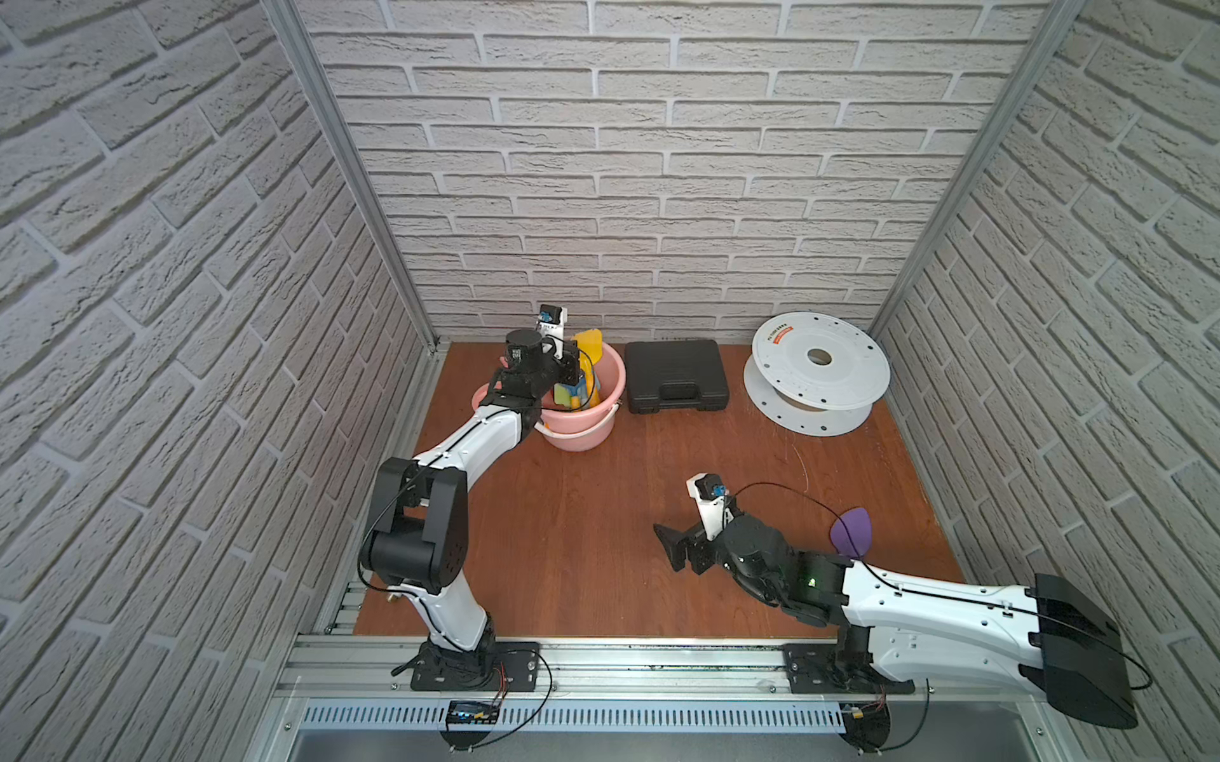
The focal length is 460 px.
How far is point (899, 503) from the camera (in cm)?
95.0
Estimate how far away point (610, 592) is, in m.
0.834
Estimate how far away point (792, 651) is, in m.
0.770
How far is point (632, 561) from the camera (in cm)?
87.0
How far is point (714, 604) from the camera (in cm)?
82.0
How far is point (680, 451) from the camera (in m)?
1.025
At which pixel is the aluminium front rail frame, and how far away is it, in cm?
(804, 703), 72.8 cm
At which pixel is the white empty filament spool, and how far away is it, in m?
(819, 374), 1.038 m
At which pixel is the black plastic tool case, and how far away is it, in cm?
(682, 373), 110.2 cm
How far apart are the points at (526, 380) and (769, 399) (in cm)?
63.7
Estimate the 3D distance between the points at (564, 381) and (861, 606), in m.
0.558
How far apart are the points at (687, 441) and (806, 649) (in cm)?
44.6
